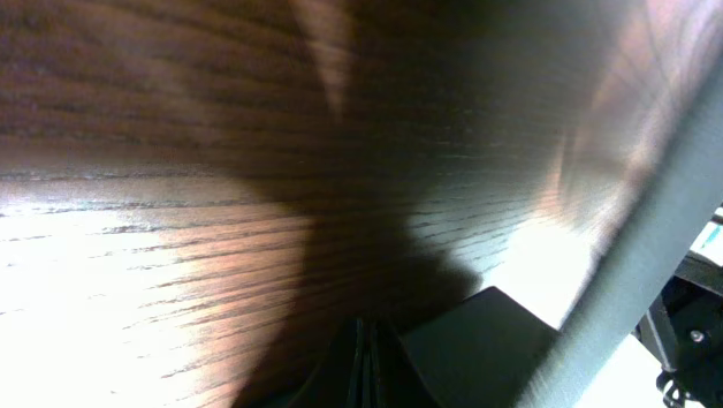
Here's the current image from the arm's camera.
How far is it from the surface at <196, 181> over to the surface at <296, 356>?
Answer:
Straight line: 9.5 centimetres.
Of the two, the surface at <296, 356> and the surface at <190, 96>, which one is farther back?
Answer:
That's the surface at <296, 356>.
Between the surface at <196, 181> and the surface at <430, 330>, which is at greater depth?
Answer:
The surface at <430, 330> is more distant.
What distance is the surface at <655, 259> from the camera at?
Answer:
Looks like 19.6 centimetres.
